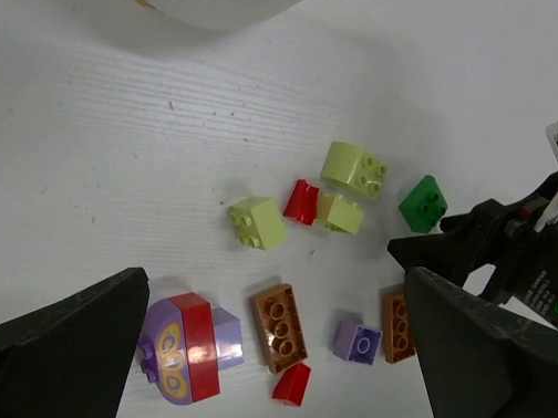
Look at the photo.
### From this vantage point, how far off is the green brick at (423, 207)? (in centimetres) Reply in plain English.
The camera is separated from the green brick at (423, 207) by 39.4 centimetres.

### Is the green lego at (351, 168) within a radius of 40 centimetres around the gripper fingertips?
Yes.

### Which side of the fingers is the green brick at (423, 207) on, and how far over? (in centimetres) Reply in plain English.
To line the gripper up with the green brick at (423, 207), it needs to move 12.8 centimetres to the right.

